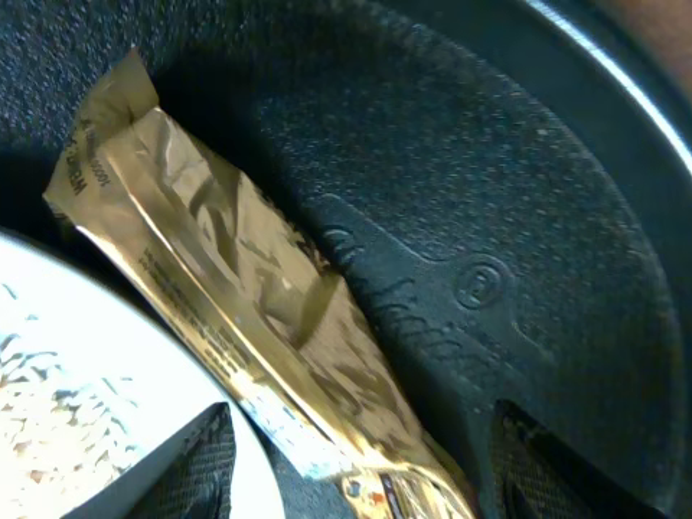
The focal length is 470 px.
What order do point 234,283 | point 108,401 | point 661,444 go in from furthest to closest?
1. point 661,444
2. point 108,401
3. point 234,283

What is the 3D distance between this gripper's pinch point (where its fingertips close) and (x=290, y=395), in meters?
0.02

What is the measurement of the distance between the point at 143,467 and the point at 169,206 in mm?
51

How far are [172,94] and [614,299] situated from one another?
13.8 cm

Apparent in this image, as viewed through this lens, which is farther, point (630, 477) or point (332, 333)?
point (630, 477)

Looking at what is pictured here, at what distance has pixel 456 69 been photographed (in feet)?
0.38

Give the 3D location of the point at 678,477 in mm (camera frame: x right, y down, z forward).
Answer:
(122, 80, 165)

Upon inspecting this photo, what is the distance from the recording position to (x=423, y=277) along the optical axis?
0.13 metres

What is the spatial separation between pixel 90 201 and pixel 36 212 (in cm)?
3.0

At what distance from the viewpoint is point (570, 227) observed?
0.13 meters

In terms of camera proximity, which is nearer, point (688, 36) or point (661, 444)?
point (688, 36)

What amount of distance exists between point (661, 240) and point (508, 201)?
50 mm

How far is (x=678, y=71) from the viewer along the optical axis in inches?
5.09

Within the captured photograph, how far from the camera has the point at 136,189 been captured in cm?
9.6

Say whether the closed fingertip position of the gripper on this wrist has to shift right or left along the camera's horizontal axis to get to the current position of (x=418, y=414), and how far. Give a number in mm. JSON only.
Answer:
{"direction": "right", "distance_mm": 20}

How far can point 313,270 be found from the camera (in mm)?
117

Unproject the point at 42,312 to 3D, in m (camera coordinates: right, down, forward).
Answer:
(-0.073, 0.013, 0.115)

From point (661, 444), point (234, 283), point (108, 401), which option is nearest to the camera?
point (234, 283)

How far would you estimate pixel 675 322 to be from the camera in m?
0.14

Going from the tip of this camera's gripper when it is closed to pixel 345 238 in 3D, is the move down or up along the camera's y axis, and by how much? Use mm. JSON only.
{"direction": "up", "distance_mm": 40}

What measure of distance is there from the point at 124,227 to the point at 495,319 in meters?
0.10

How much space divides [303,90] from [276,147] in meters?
0.01

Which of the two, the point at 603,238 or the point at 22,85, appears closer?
the point at 22,85

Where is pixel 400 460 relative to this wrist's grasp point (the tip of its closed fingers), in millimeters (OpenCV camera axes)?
(10, 16, 21)

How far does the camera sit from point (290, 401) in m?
0.10

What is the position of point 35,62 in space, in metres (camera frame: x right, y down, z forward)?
(-0.067, -0.042, 0.103)

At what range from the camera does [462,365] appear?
14.2 cm
